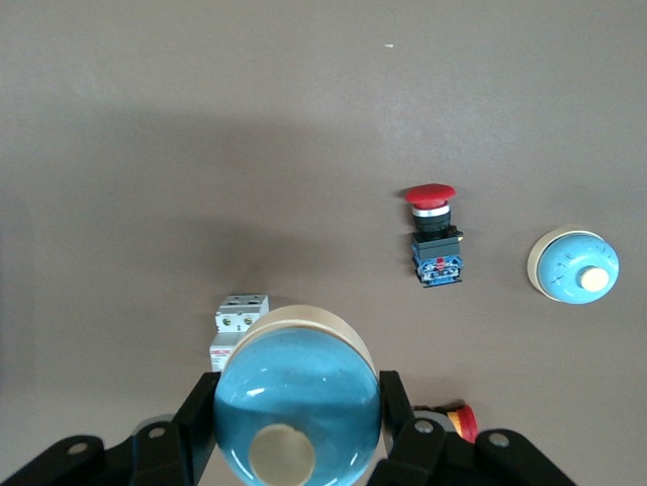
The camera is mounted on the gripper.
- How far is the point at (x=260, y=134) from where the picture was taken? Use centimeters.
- Close to 31.4 centimeters.
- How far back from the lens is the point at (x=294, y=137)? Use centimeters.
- Around 31.4 centimeters.
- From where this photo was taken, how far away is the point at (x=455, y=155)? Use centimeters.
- About 31.6 centimeters.
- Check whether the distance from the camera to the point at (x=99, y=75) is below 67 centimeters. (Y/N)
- Y
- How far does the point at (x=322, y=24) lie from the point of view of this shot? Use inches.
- About 11.5 inches.
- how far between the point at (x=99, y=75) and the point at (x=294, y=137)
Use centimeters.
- approx 16.0 centimeters
